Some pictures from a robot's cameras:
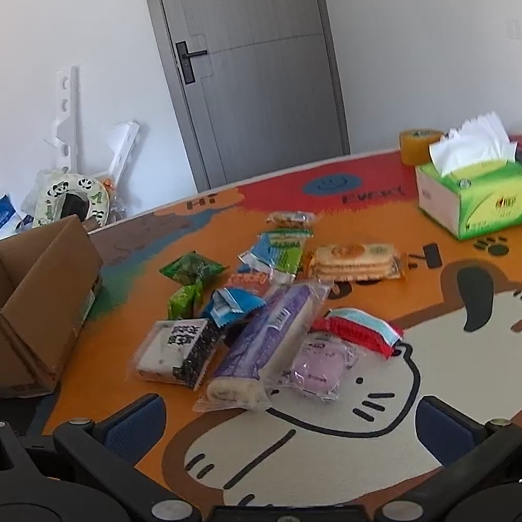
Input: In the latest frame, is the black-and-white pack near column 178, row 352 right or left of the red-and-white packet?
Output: Left
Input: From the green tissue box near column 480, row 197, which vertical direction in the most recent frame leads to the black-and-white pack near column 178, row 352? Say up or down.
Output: Down
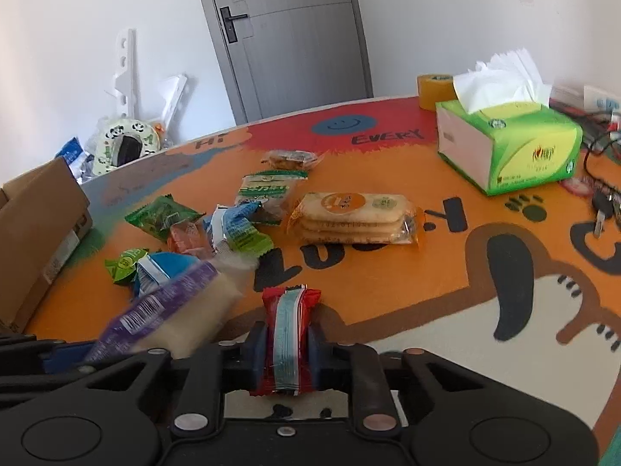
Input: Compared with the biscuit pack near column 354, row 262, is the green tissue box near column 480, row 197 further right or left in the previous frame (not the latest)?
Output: Right
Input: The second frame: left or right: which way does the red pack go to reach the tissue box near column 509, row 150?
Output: Right
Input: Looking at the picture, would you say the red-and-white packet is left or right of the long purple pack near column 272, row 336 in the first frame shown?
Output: Right
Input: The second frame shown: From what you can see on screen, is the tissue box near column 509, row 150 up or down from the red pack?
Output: Up
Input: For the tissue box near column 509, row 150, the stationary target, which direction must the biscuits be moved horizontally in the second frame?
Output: Right
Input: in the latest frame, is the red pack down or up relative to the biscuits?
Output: Down
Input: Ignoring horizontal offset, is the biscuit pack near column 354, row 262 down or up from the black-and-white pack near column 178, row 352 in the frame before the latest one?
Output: Up
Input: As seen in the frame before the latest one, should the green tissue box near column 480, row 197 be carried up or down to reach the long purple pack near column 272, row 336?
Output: Down
